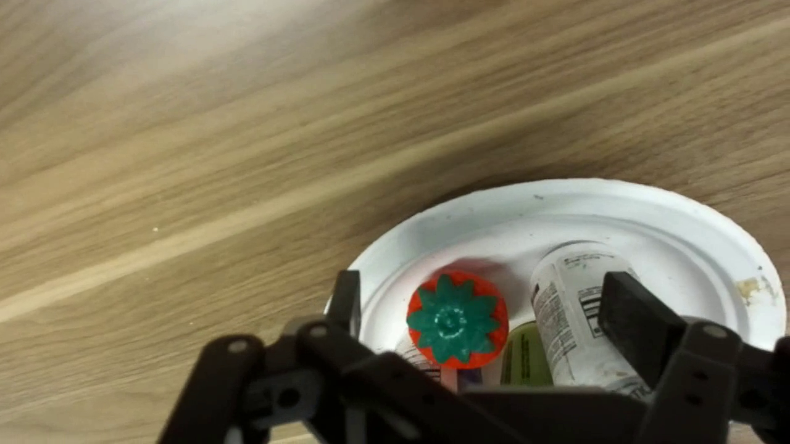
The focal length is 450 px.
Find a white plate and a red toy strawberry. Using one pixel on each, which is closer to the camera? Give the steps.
White plate: pixel (457, 227), depth ≈ 18.3 cm
Red toy strawberry: pixel (457, 316), depth ≈ 20.3 cm
Depths: 18.3 < 20.3
Closer: white plate
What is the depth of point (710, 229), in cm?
17.6
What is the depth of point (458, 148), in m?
0.19
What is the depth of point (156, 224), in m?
0.22
